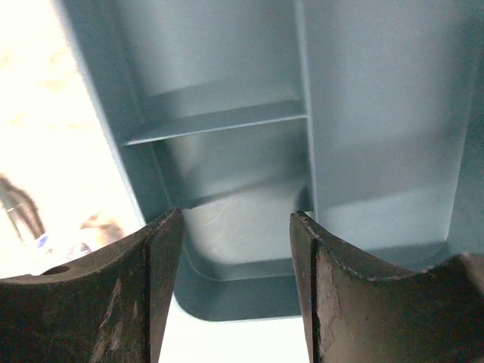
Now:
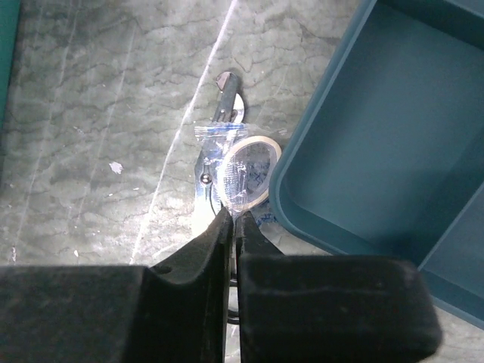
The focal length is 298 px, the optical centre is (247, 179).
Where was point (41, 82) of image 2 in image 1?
out of view
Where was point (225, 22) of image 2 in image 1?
out of view
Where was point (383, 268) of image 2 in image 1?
on the gripper
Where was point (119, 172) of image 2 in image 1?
out of view
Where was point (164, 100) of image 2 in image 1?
out of view
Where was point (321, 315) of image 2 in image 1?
on the gripper
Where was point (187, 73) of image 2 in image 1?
out of view
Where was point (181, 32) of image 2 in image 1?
out of view
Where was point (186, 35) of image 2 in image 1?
out of view
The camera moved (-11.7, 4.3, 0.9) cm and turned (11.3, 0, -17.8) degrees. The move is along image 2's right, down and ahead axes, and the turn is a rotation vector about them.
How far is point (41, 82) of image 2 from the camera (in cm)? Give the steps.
In image 1: out of view, so can't triangulate
Depth by eye ≈ 16.6 cm
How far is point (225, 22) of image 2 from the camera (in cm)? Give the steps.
In image 1: out of view, so can't triangulate
Depth by eye ≈ 14.4 cm
